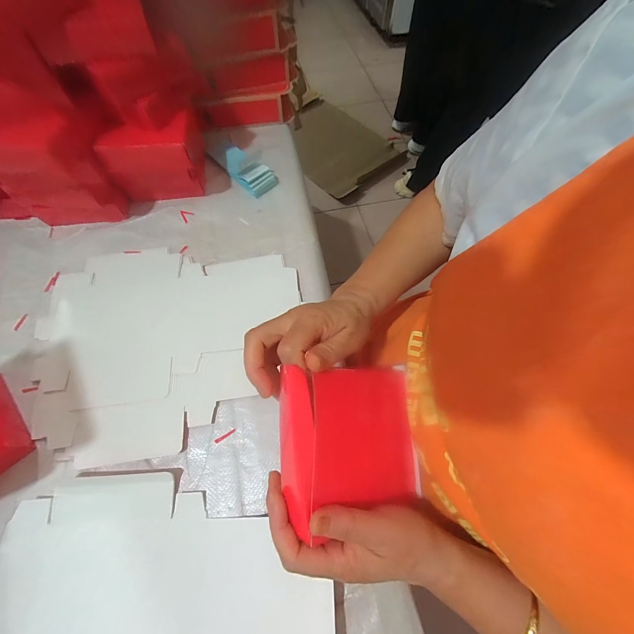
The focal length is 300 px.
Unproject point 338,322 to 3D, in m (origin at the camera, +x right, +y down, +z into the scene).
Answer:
(0.019, 0.005, 0.264)

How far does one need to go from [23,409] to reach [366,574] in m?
0.44

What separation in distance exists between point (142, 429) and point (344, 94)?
1.80 metres

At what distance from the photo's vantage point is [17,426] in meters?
0.36

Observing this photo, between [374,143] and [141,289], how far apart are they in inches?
56.60

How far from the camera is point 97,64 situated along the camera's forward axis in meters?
0.36

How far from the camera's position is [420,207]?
36.7 cm

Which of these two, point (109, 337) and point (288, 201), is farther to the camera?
point (288, 201)

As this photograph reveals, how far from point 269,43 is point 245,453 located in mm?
697

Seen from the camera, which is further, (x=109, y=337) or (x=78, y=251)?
(x=78, y=251)

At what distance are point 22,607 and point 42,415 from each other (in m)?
0.19

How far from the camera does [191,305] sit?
1.442ft

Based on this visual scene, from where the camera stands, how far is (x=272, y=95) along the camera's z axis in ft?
1.92

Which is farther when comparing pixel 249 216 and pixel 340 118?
pixel 340 118

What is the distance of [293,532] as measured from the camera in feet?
0.73

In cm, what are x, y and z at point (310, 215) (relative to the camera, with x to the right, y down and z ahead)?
(-1.2, -18.6, 54.4)

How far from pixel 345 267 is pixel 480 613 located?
111.7cm

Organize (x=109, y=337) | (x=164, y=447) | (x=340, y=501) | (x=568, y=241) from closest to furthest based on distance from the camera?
(x=568, y=241), (x=340, y=501), (x=164, y=447), (x=109, y=337)

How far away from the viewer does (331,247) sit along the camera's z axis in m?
1.29

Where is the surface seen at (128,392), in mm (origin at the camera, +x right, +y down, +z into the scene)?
(-240, 96, 379)

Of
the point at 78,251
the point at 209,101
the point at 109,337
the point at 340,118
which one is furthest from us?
the point at 340,118

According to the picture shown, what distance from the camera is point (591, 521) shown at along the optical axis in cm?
13.5

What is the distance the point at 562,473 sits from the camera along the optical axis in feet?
0.47
